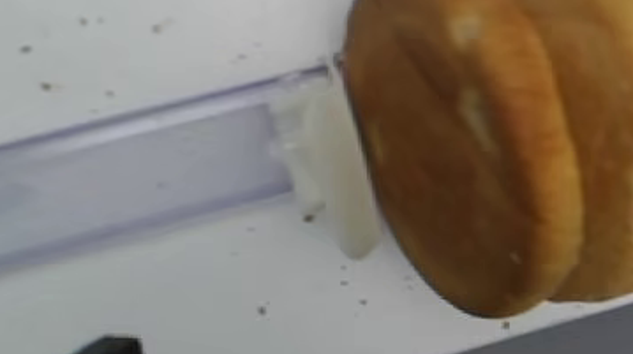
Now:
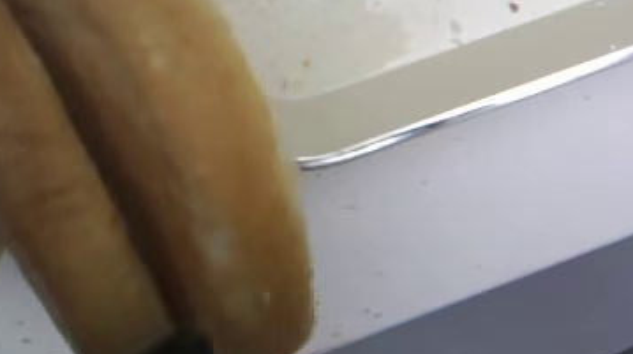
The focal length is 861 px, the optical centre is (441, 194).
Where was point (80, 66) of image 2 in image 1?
[578, 45]
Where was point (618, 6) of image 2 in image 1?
out of view
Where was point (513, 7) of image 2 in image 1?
out of view
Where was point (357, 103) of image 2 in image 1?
out of view
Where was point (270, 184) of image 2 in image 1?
out of view
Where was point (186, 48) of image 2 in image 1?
out of view
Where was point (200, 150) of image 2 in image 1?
out of view
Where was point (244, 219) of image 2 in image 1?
out of view
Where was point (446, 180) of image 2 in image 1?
out of view
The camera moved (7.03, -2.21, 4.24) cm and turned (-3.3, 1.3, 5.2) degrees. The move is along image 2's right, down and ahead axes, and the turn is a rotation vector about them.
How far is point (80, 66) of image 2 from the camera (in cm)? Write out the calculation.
Same point in image 1: (578, 45)
Lens distortion: small
Without the rotation = (578, 45) rotated by (3.3, -1.3, -5.2) degrees = (543, -17)
Parallax in x = 543 − 80 = 463 px
Pixels from centre = 543 − 441 = 102 px
Depth = (focal length × move right − pixels from centre × move ahead) / parallax = (861 × 7.03 − 102 × 4.24) / 463 = (6052.83 − 432.48) / 463 = 5620.35 / 463 = 12.1 cm
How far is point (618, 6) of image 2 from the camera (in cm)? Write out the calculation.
Same point in image 1: out of view, so can't triangulate
Estimated depth ≈ 21.7 cm
